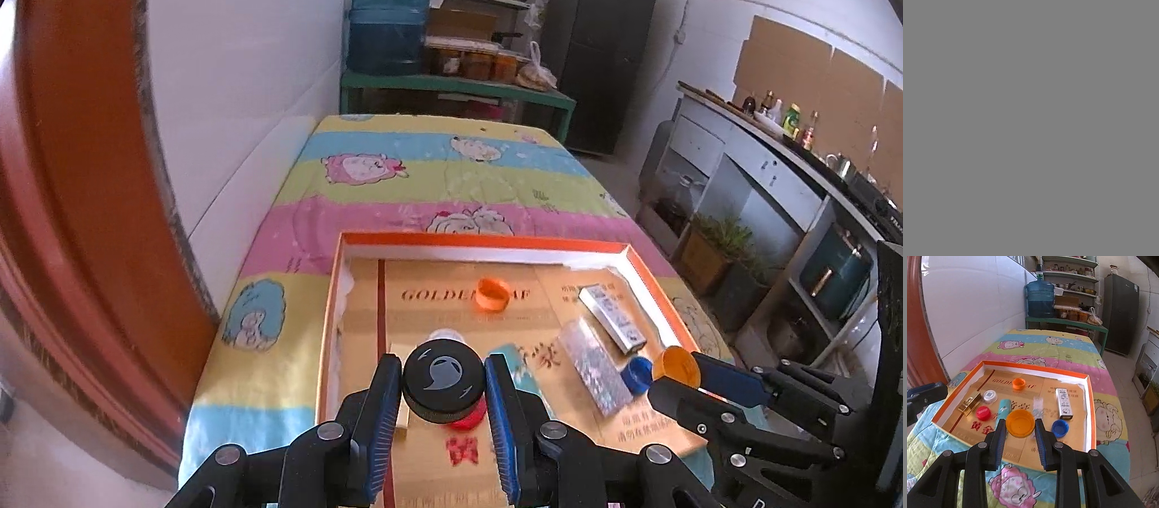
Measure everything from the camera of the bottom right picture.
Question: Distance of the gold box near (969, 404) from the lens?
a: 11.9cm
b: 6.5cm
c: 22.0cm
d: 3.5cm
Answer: c

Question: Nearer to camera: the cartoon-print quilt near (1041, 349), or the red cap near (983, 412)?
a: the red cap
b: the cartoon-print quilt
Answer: a

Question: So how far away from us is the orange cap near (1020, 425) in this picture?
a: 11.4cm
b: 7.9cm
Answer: a

